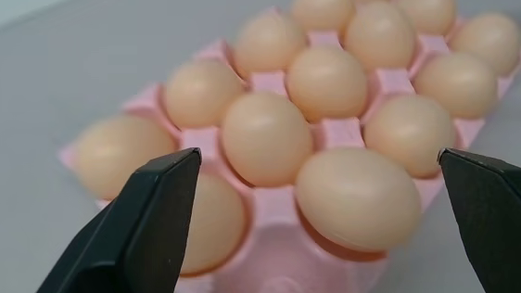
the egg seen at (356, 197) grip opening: 0.049 meters.
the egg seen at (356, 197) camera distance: 0.132 meters.
